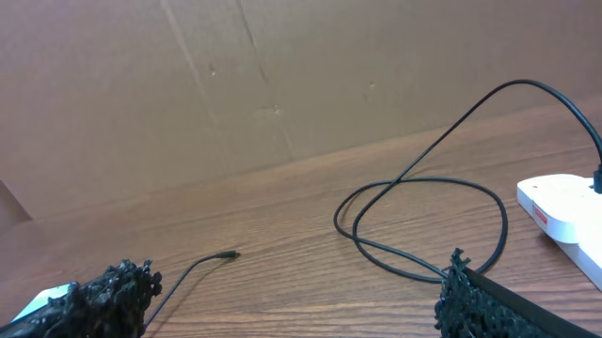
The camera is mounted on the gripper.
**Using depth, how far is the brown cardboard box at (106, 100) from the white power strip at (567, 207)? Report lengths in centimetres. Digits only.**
79.3

